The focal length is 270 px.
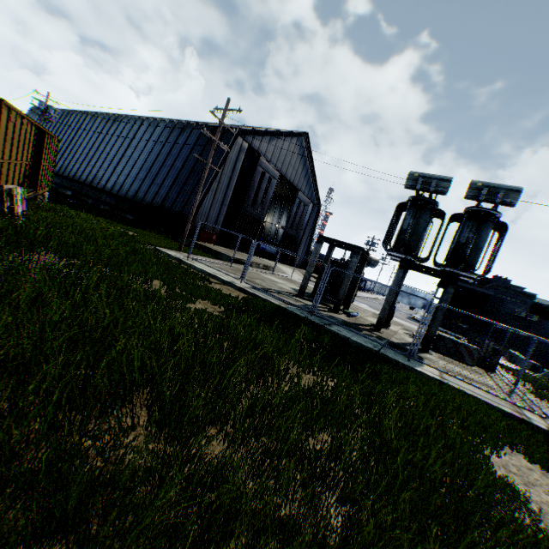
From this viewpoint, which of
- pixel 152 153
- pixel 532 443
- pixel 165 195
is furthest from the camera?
pixel 152 153

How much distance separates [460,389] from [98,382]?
9204mm

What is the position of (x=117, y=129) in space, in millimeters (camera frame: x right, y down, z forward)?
(-19177, -17706, 33625)

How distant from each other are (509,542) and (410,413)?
208 centimetres

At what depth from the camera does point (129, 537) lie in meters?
1.64

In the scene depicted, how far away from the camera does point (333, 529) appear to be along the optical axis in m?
2.22

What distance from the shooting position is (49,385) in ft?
8.26

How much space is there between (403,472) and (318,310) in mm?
9999

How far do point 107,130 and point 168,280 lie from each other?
119 feet

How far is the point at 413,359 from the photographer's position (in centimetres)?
973

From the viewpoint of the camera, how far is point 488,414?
6.31 metres

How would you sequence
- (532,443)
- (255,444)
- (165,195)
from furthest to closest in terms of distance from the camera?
(165,195), (532,443), (255,444)

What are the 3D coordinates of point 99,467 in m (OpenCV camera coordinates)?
(-1.45, 1.60, 2.26)

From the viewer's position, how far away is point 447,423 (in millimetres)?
5312

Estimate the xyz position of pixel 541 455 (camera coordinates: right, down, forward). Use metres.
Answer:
(5.15, 3.48, 5.29)

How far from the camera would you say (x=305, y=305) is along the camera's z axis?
43.4 ft

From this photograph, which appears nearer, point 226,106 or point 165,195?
point 226,106

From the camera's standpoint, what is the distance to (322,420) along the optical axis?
150 inches

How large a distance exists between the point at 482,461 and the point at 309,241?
141 ft

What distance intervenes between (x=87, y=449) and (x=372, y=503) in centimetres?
263

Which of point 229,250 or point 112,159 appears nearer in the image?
point 229,250

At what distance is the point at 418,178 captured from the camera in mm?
12211

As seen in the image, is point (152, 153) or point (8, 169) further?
point (152, 153)
